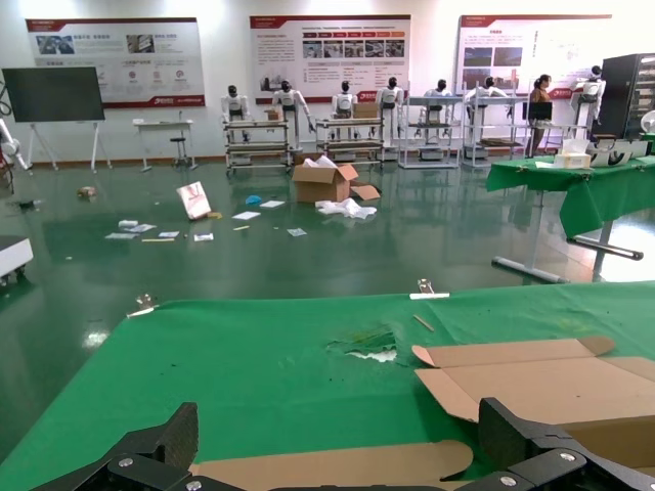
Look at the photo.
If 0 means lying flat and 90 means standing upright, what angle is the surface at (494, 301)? Around 0 degrees.
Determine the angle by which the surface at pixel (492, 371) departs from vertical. Around 77 degrees.
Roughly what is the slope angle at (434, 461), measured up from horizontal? Around 7 degrees.
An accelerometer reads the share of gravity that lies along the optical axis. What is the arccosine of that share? Around 71 degrees.
